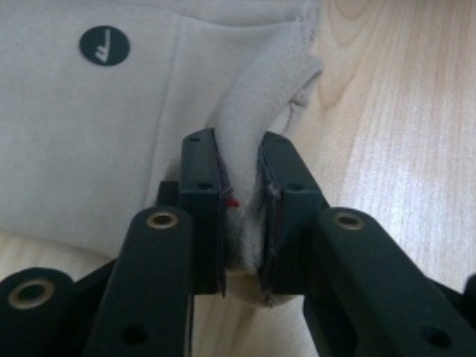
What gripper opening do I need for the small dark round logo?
1.9 cm.
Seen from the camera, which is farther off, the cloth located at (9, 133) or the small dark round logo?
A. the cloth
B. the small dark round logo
B. the small dark round logo
